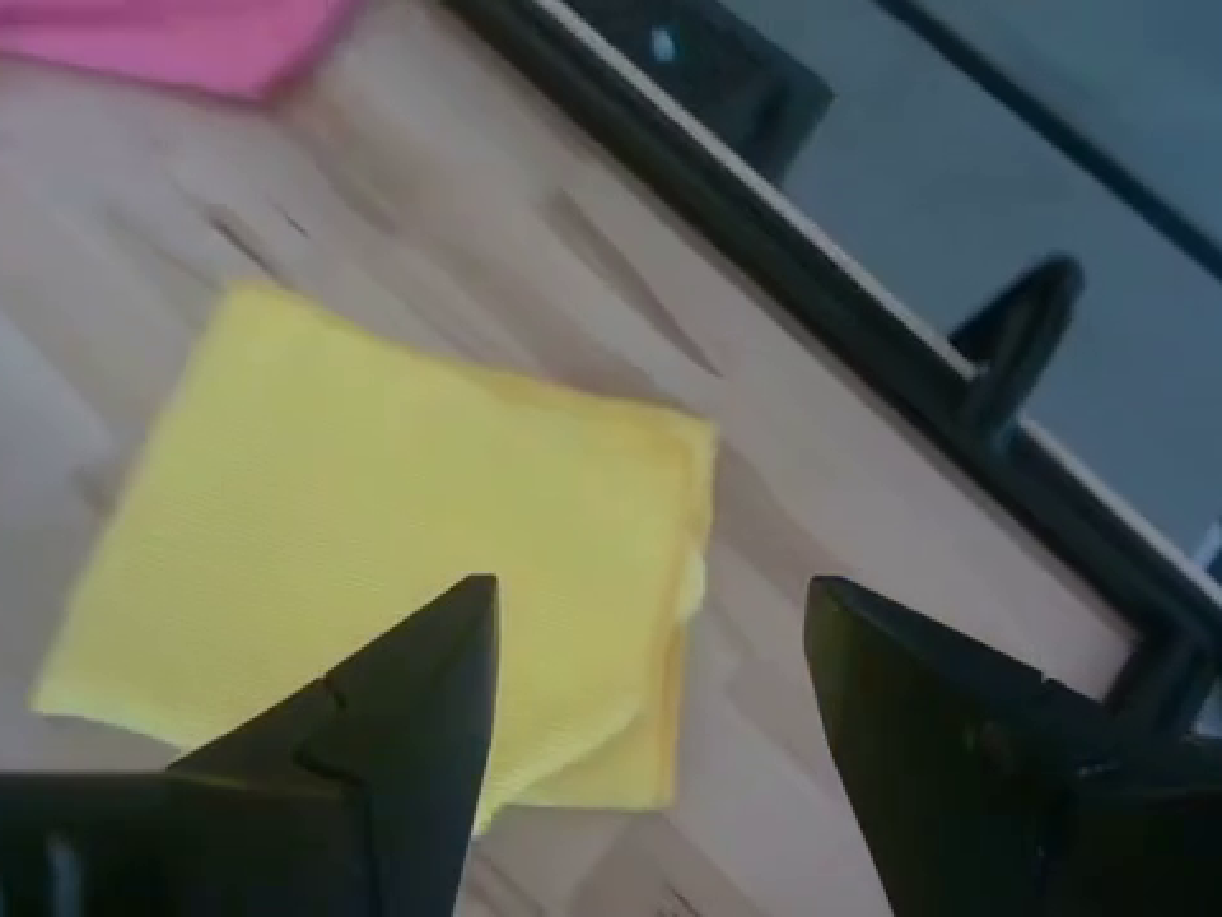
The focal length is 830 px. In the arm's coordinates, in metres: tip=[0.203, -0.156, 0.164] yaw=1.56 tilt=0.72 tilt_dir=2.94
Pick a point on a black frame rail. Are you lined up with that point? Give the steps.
Black frame rail: at (846, 286)
Going straight down, the gripper lands at: (523, 697)
Error right in the image ≈ 0.126 m
Error up in the image ≈ 0.161 m
Image right, in the arm's axes = (cos(yaw), sin(yaw)) = (cos(1.56), sin(1.56)) = (0.011, 1.000)
Image up, in the arm's axes = (-sin(yaw), cos(yaw)) = (-1.000, 0.011)
Move = error right × image right + error up × image up = 0.126 × (0.011, 1.000) + 0.161 × (-1.000, 0.011) = (-0.160, 0.128) m
Goal = tip + move = (0.203, -0.156) + (-0.160, 0.128) = (0.043, -0.028) m
Length of the move = √((-0.160)² + 0.128²) = 0.205 m
Lined up (within 0.02 m)? 0.205 ≥ 0.02, so no
